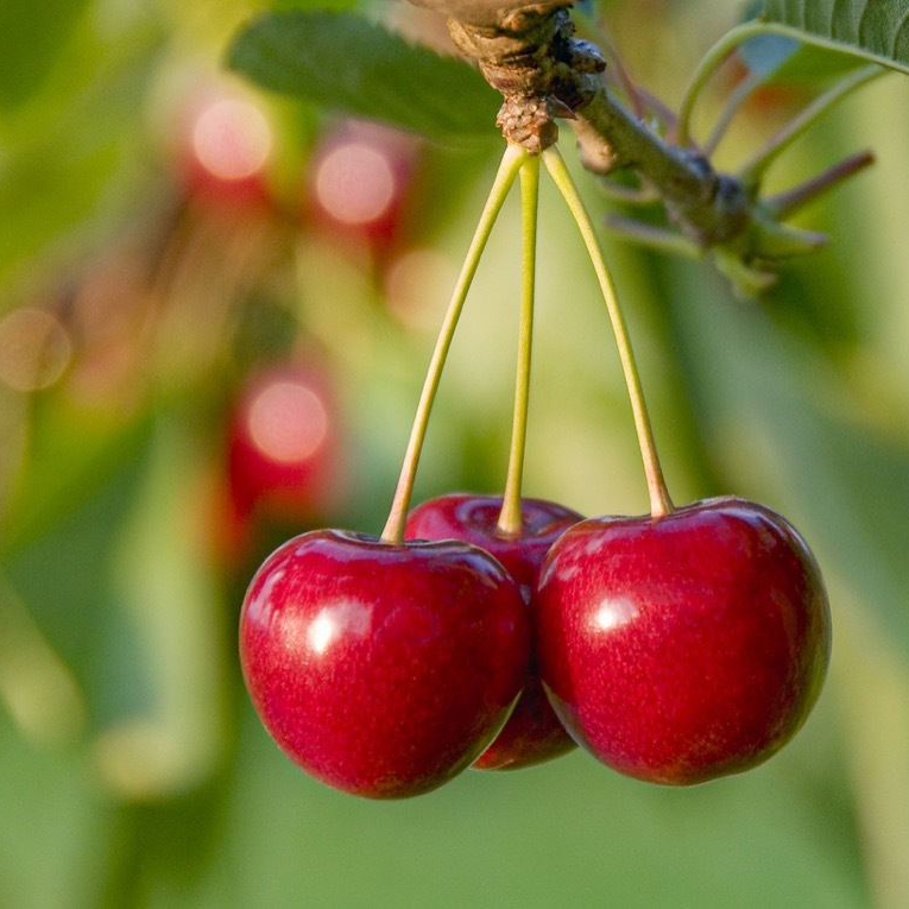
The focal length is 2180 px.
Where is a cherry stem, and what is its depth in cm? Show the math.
Location: (447, 338)
Edges: (385, 541), (510, 144)
Size in pixels = √((510 − 385)² + (541 − 144)²) = 416 px
Real size ≈ 3.5 cm
Depth = focal length × real size ÷ size in pixels = 2180 × 3.5 ÷ 416 = 18.3 cm
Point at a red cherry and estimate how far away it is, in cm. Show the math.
Location: (682, 637)
Edges: (543, 663), (828, 611)
Size in pixels = √((828 − 543)² + (663 − 611)²) = 290 px
Real size ≈ 2.3 cm
Depth = focal length × real size ÷ size in pixels = 2180 × 2.3 ÷ 290 = 17.3 cm
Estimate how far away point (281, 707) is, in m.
0.178
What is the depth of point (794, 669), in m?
0.179
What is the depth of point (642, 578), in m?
0.175
